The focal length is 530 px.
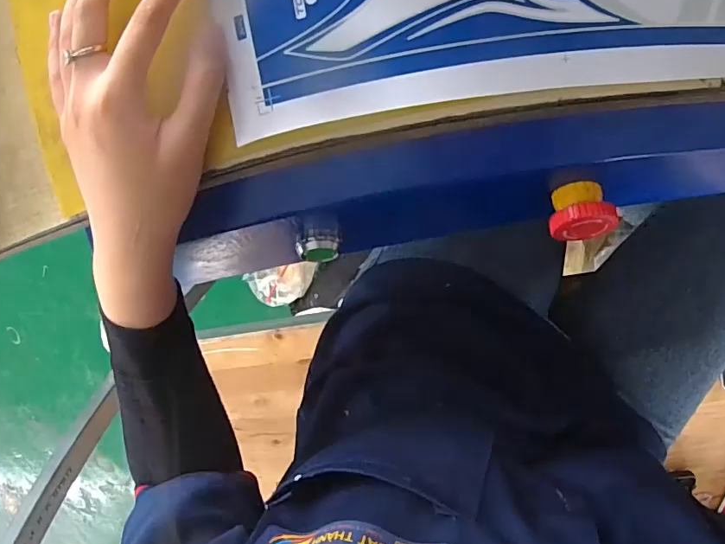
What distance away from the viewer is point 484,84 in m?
0.213

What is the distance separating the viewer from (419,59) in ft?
0.701

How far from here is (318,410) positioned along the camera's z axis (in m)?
0.426

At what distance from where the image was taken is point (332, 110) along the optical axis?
0.229 m

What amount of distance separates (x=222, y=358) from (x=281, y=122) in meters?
0.458

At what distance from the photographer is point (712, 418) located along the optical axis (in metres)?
0.599

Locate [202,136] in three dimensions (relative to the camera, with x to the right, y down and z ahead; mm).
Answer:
(-75, -60, 229)

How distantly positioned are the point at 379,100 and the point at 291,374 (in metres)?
0.479

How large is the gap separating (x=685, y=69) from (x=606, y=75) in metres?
0.039

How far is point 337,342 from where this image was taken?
471 millimetres

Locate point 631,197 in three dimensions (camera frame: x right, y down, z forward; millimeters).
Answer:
(162, -47, 293)

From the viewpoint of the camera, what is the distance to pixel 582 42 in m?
0.198

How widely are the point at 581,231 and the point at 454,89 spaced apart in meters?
0.118

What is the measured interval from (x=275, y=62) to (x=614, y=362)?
39.2 centimetres

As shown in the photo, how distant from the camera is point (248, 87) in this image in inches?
9.09

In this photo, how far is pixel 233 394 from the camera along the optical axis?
0.672 meters

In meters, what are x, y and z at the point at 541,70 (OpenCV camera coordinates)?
(0.072, -0.087, 0.206)
